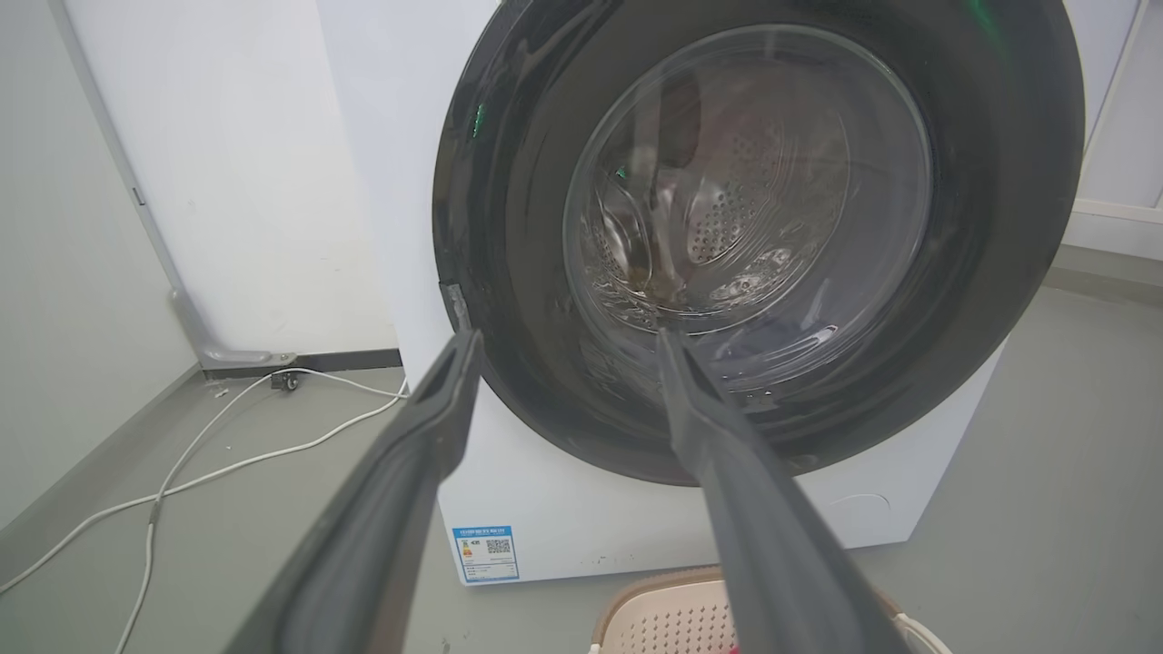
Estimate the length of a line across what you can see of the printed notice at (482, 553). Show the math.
Real size ~ 7.0 cm
Edge pixels: (459, 556), (515, 551)
Size in the image = sqrt((515 - 459)**2 + (556 - 551)**2) = 56 px
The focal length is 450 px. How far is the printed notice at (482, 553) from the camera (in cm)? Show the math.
Distance from the camera = focal length * real size / size in the image = 450 * 7.0 / 56 = 56.2 cm
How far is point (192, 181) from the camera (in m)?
0.880
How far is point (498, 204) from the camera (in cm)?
33.0
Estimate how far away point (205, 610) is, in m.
0.600
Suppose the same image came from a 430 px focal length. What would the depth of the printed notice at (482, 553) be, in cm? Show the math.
Distance from the camera = focal length * real size / size in the image = 430 * 7.0 / 56 = 53.8 cm
